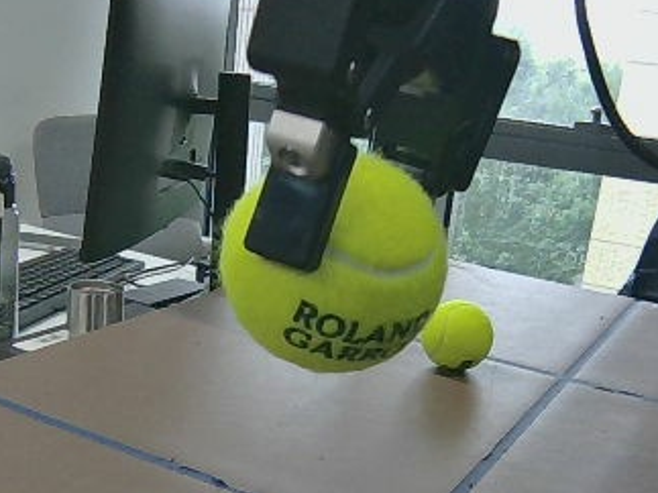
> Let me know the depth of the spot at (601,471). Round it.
Roughly 71cm.
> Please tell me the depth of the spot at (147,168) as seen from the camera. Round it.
Roughly 111cm.
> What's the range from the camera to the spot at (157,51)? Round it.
Roughly 107cm.
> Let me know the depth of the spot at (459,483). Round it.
Roughly 66cm.
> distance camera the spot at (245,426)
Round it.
Roughly 72cm.
